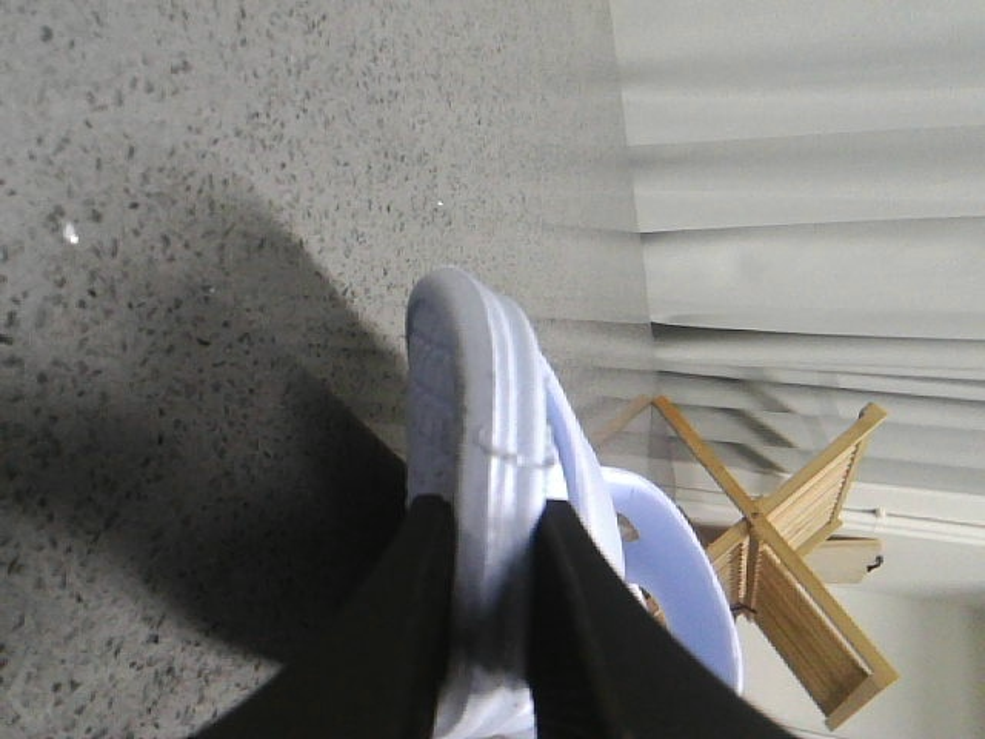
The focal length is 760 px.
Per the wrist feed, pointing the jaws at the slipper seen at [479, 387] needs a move up.
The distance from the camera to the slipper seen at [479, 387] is 4.3 inches.
